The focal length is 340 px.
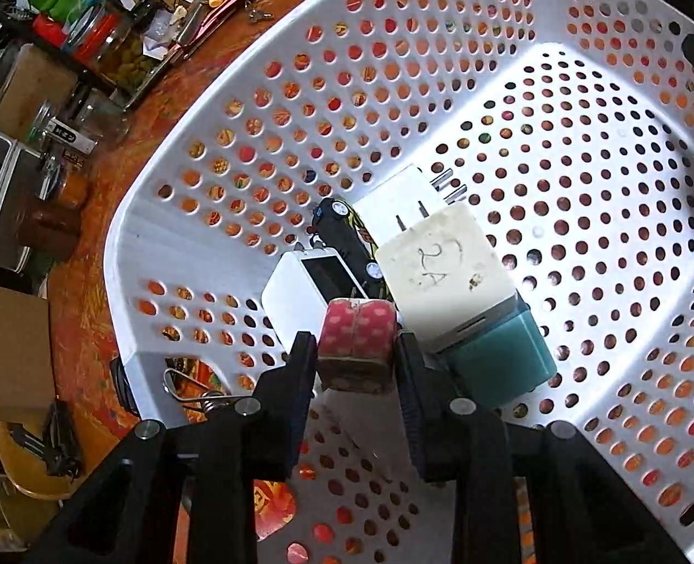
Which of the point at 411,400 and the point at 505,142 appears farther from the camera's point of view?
the point at 505,142

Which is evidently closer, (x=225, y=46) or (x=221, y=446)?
(x=221, y=446)

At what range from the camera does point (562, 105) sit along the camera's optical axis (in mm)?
187

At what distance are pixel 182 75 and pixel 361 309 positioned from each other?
1.781ft

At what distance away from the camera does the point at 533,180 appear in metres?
0.190

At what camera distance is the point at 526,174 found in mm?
193

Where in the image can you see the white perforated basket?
(474,47)

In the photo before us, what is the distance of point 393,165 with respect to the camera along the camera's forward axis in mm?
217

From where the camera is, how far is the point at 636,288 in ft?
0.501

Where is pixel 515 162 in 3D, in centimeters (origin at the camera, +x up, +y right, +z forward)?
(7.8, 11.3, 19.6)

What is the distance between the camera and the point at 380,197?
0.219m

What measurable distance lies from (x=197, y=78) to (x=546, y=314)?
1.729ft

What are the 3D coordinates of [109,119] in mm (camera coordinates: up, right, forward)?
(269, -412, 429)

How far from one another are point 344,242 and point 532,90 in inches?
7.15

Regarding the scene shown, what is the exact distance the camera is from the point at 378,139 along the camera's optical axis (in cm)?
19.9

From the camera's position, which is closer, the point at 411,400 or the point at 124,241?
the point at 411,400

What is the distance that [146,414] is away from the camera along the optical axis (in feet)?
0.343

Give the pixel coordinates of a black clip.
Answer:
(57, 447)

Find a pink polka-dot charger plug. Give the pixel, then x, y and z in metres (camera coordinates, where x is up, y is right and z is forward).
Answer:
(359, 343), at (-0.022, 0.004, 0.118)

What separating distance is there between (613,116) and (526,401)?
20.6 cm
